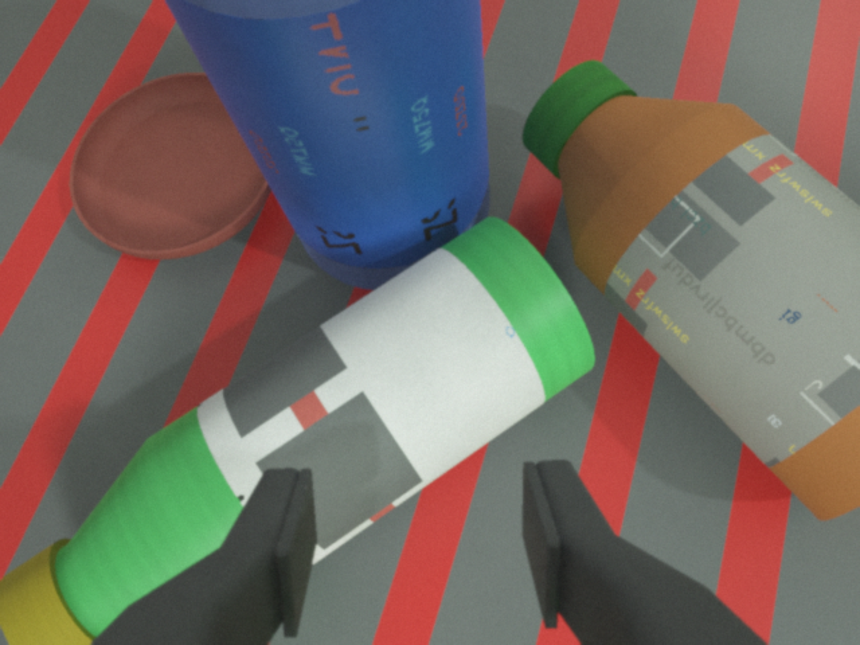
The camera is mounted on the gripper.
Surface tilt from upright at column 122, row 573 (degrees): 63
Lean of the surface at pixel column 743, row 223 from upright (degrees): 78
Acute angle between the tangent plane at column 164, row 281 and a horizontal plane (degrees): 0
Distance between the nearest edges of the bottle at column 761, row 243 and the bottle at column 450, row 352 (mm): 14
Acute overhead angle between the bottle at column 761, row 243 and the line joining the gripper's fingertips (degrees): 55
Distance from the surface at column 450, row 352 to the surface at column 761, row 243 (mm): 69
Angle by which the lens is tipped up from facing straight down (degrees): 23
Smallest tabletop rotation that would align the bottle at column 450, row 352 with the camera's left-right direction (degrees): 34
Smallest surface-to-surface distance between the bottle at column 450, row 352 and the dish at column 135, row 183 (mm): 53
